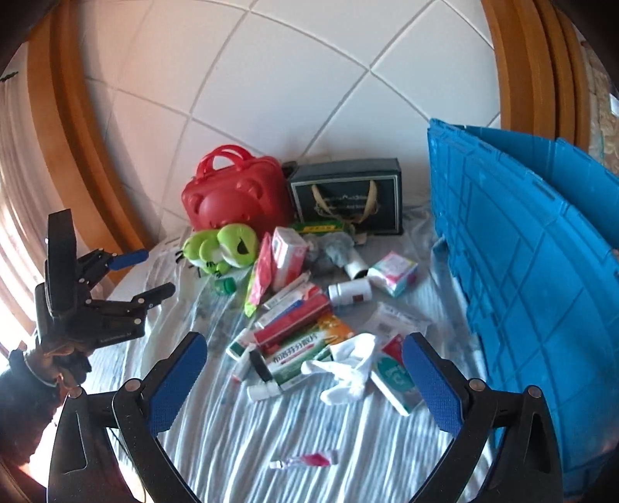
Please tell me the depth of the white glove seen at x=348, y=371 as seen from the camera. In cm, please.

30.2 cm

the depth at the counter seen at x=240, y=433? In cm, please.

30.2 cm

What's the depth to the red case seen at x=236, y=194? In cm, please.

55.9 cm

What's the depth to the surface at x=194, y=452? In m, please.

0.275 m

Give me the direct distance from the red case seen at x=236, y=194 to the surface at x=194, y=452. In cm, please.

56.5 cm

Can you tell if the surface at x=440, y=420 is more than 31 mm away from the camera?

Yes

